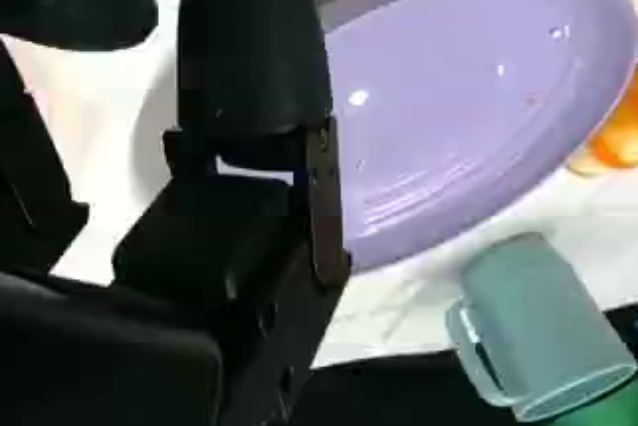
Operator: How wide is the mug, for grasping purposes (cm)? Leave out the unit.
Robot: 8.6
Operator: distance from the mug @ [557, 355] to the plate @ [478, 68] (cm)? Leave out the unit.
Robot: 21.2
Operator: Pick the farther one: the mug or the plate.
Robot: mug
